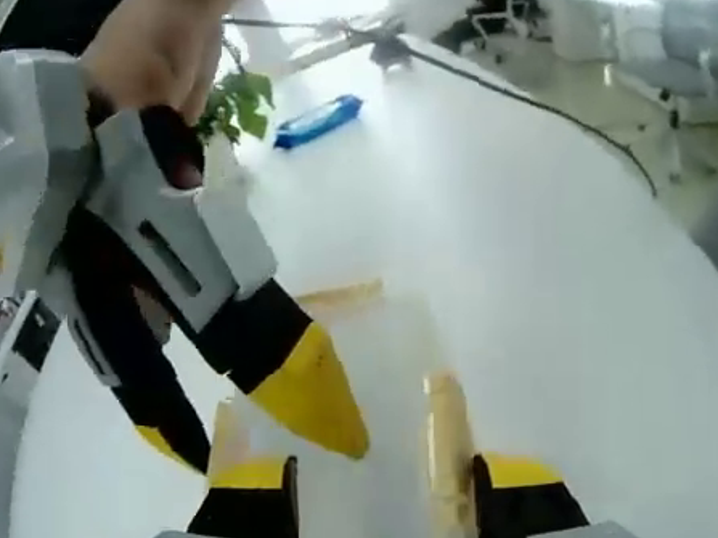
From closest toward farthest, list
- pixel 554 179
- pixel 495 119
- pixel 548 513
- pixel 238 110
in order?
pixel 548 513, pixel 554 179, pixel 495 119, pixel 238 110

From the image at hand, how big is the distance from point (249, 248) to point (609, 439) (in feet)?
0.635

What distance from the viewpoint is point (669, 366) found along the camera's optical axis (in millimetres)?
134

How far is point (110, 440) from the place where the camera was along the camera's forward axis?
0.278 meters

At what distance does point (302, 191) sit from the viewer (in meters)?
0.449

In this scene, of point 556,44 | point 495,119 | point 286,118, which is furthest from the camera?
point 556,44

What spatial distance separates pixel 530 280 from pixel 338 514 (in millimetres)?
203

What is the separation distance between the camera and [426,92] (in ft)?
1.873

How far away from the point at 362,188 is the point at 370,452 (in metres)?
0.292

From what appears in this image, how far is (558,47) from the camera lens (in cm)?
234.9

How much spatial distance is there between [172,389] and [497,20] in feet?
9.774

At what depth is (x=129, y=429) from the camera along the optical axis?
277 millimetres

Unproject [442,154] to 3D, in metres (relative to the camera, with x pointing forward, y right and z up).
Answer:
(0.381, 0.097, 0.137)

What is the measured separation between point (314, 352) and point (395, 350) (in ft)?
0.464

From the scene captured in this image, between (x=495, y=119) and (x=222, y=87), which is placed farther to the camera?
(x=222, y=87)

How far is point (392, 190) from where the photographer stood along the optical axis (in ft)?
1.201

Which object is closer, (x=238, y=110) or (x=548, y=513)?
(x=548, y=513)

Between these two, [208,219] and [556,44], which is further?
[556,44]

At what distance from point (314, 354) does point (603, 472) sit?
6.40 inches

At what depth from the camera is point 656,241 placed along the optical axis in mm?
191

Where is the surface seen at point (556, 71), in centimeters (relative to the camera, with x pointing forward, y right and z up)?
(219.0, 163.3, 175.0)

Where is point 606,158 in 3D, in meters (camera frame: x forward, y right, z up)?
(0.276, 0.257, 0.125)

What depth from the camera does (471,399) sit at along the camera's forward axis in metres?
0.182
